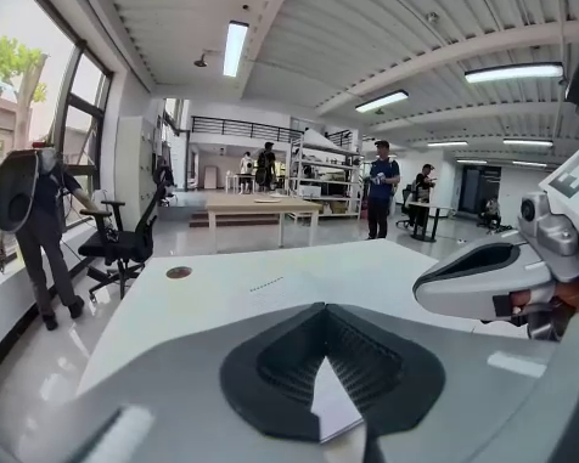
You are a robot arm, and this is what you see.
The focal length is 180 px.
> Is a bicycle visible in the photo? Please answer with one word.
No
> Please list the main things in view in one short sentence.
The view includes tables, office chairs, shelving, windows, ceiling lights, several people and parts of robotic equipment.
> Which would the camera see as farther away: point <341, 60> or the point at pixel <281, 287>? Use a full sentence.
Between point <341, 60> and the point at pixel <281, 287>, the more distant from the lens is point <341, 60>.
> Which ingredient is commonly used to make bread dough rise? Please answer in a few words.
Yeast, a leavening agent
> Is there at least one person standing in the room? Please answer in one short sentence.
Yes, at least one person is standing in the room.
